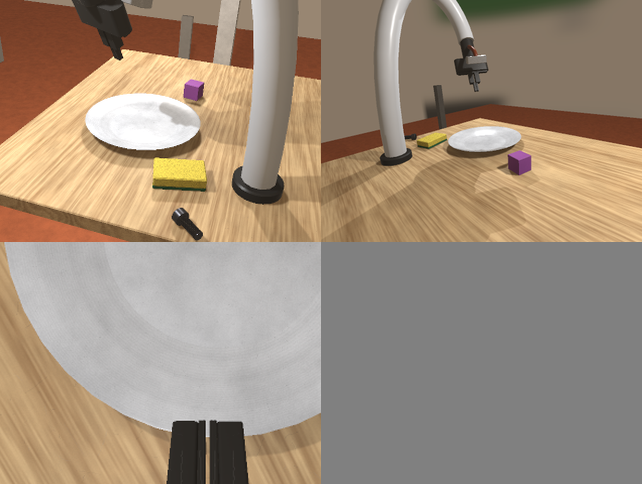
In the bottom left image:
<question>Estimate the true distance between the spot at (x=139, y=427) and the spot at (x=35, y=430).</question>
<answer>Somewhere around 7.2 cm.</answer>
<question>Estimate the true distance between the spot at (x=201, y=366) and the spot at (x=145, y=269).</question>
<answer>Somewhere around 7.1 cm.</answer>
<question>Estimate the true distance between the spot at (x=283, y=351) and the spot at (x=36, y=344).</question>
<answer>Somewhere around 16.2 cm.</answer>
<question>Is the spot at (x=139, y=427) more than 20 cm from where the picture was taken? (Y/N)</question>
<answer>Y</answer>
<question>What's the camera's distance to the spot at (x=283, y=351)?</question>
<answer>I'd say 25.6 cm.</answer>
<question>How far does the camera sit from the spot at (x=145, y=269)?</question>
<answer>I'd estimate 26.3 cm.</answer>
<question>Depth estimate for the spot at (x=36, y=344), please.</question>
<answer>Its depth is about 28.6 cm.</answer>
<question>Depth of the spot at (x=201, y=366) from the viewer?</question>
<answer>Approximately 26.5 cm.</answer>
